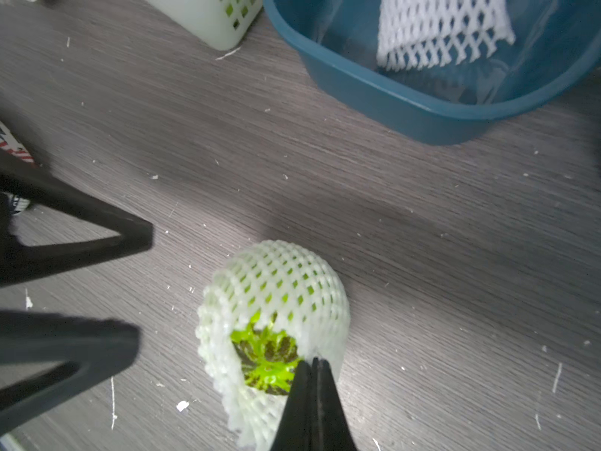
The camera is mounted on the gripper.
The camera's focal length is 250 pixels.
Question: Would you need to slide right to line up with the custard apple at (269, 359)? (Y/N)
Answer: N

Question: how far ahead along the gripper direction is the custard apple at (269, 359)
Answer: Roughly 10 mm

